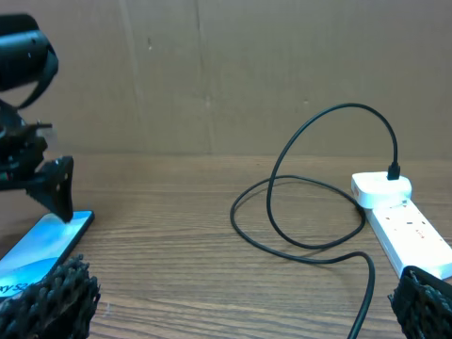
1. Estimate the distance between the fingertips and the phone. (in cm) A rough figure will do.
39
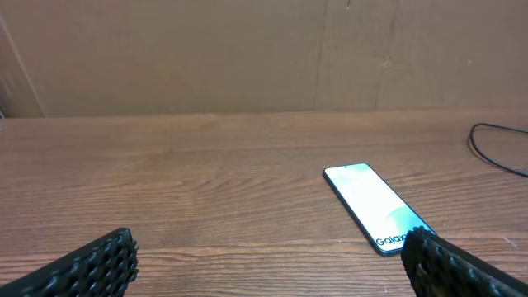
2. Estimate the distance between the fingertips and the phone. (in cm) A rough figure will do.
27
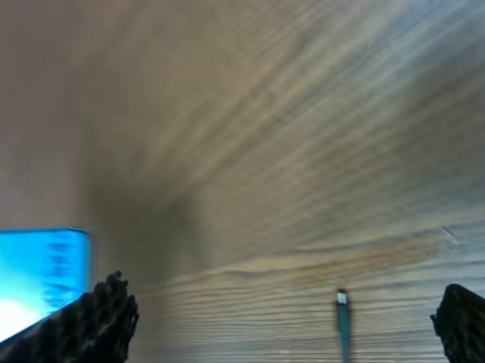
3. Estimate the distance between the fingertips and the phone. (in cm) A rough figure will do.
17
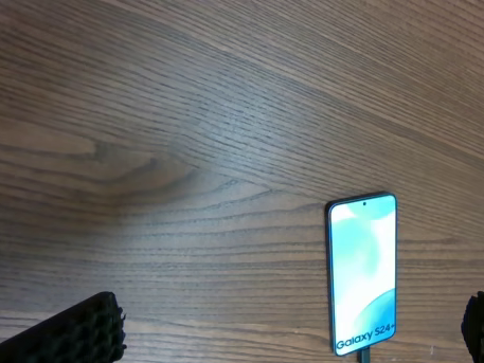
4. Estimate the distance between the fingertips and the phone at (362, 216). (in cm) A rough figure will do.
23
